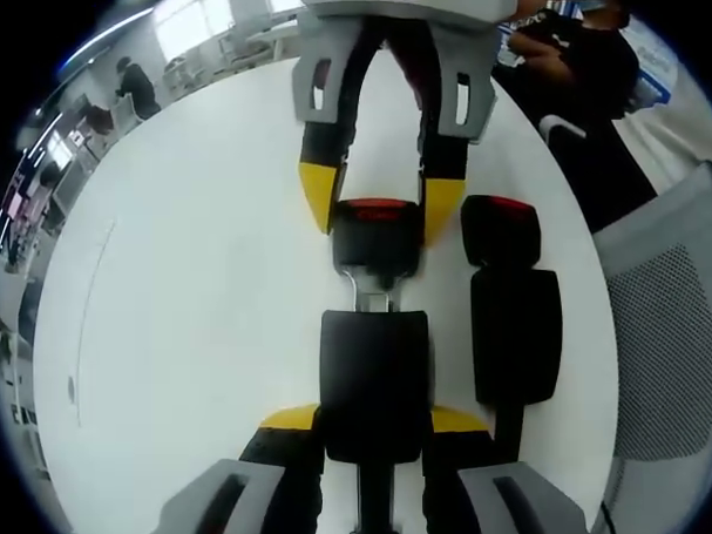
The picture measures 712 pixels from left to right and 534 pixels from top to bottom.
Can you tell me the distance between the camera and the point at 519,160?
19.5cm

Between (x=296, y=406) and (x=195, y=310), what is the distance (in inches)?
3.76

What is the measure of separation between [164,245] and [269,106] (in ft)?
0.703

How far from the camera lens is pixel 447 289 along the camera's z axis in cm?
14.1

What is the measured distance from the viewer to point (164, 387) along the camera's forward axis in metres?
0.120

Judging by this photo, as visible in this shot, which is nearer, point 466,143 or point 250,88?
point 466,143

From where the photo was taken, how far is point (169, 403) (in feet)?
0.377

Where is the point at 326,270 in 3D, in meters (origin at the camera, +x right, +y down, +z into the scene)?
(-0.018, 0.002, 0.150)

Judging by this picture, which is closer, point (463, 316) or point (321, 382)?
point (321, 382)

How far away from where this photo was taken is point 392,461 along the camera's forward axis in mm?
79

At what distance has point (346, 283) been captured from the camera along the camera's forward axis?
14.5cm

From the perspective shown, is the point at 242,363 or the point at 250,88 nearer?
the point at 242,363

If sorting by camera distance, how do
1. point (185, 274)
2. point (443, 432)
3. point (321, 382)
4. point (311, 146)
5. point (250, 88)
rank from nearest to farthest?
1. point (443, 432)
2. point (321, 382)
3. point (311, 146)
4. point (185, 274)
5. point (250, 88)

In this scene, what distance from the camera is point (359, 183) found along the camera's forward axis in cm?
18.0

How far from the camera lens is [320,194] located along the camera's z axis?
0.130m

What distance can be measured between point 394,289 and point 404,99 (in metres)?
0.240

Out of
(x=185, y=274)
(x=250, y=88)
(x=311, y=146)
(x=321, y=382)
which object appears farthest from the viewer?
(x=250, y=88)

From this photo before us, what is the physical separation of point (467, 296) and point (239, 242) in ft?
0.514

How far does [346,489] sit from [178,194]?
0.936 ft

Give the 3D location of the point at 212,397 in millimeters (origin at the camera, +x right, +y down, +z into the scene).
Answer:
(-90, 77, 119)

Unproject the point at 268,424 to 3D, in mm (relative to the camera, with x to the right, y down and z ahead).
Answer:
(-35, 60, 78)

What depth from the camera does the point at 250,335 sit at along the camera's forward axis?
0.135 meters

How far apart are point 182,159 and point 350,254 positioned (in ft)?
0.873
